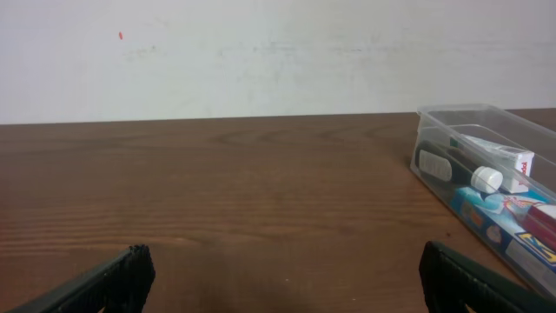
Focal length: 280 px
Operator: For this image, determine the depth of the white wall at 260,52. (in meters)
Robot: 0.544
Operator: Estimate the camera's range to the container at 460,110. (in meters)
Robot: 0.427
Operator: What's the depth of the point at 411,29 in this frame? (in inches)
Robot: 21.7
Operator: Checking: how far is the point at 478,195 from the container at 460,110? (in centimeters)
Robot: 15.3
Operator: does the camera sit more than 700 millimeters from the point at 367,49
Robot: no
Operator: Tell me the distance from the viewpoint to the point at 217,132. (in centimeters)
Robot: 54.8
